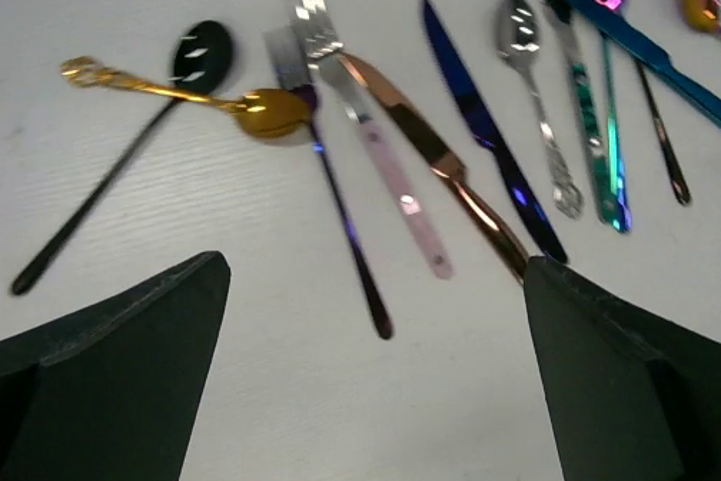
Input: What's the spacing between the jaw tips and the black spoon at pixel (203, 57)?
A: 12.8cm
B: 6.4cm
C: 25.8cm
D: 51.9cm
Output: C
Input: Are my finger tips less than 45cm off from the dark blue knife at pixel (469, 103)?
A: No
B: Yes
Output: B
Input: In the photo, does the gold spoon at pixel (266, 113) appear to the left of the hand?
A: Yes
B: No
Output: A
Input: Going 9.5cm along the direction the fingers point: short of the gold spoon at pixel (266, 113) still?
A: No
B: Yes
Output: B
Input: i need the depth for the copper knife at pixel (404, 113)
A: 13.1cm
B: 22.4cm
C: 38.2cm
D: 65.3cm
Output: C
